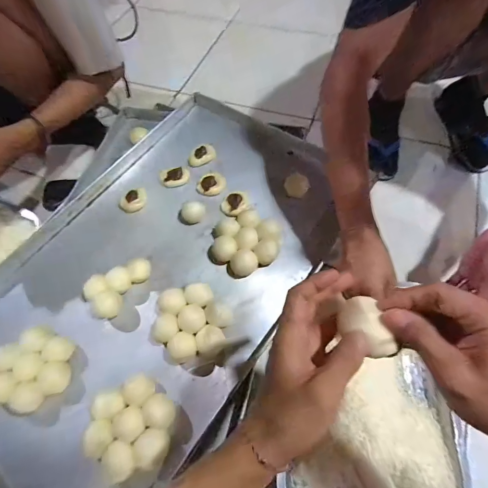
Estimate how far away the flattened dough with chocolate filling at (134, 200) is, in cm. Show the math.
Edge pixels: (119, 201), (146, 200)
Actual size: about 5.2 cm
Size in the image = sqrt((146 - 119)^2 + (201 - 200)^2) = 27 px
Focal length: about 310 px
Distance from the camera = focal length * actual size / size in the image = 310 * 5.2 / 27 = 59.7 cm
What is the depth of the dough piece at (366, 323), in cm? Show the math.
Edge pixels: (348, 298), (378, 358)
Actual size: about 5.4 cm
Size in the image = sqrt((378 - 348)^2 + (358 - 298)^2) = 67 px
Distance from the camera = focal length * actual size / size in the image = 310 * 5.4 / 67 = 25.0 cm
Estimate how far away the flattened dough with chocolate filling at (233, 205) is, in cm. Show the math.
Edge pixels: (220, 205), (249, 205)
Actual size: about 5.3 cm
Size in the image = 249 - 220 = 29 px
Distance from the camera = focal length * actual size / size in the image = 310 * 5.3 / 29 = 56.7 cm
